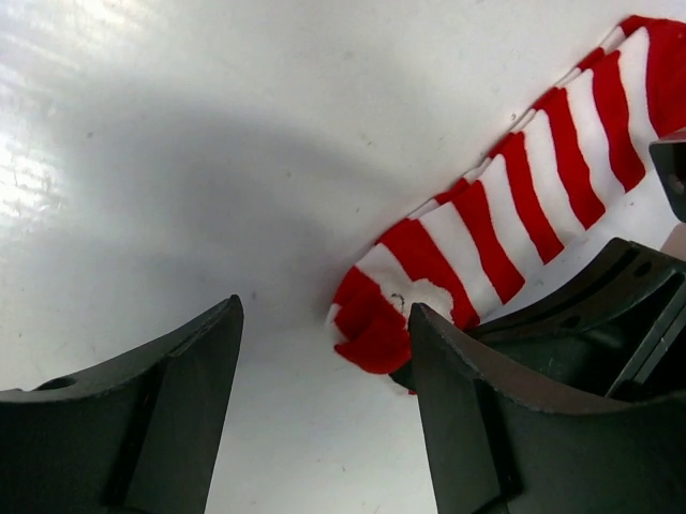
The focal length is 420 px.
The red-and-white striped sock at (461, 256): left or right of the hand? Right
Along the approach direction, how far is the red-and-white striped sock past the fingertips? Around 0.045 m
